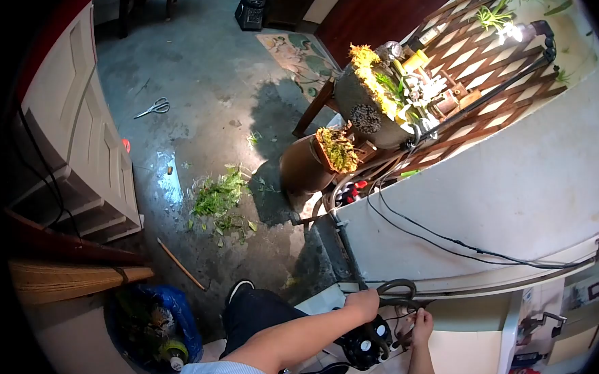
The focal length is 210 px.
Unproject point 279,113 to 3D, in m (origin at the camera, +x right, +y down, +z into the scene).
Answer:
(-0.108, -0.378, 1.028)

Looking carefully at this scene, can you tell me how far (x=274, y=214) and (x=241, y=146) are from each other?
12.87 inches

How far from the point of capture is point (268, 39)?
4.024ft

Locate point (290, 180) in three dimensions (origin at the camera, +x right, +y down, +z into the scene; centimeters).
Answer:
(-3.2, -2.3, 76.7)

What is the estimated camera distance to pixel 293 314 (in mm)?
360

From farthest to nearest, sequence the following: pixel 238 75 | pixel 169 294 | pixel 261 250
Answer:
pixel 238 75
pixel 261 250
pixel 169 294

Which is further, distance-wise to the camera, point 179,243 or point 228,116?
point 228,116

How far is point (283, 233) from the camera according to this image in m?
0.82

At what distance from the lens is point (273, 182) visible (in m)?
0.87

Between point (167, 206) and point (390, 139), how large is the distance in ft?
2.73

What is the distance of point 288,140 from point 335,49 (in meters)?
1.09

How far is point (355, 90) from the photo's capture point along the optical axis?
1.930 feet

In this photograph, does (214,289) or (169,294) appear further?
(214,289)

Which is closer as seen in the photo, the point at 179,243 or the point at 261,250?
the point at 179,243

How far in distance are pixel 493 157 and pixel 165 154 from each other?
3.383ft

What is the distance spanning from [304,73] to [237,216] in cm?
100.3

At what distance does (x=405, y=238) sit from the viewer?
1.653 feet

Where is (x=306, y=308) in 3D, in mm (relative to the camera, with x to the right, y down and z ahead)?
(20, 491, 747)

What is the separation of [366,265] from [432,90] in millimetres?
719

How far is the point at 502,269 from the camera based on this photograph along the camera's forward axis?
274 millimetres

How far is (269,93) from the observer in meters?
1.04

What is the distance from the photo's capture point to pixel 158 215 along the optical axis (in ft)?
2.11

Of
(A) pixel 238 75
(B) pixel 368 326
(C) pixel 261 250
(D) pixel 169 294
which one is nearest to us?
(D) pixel 169 294
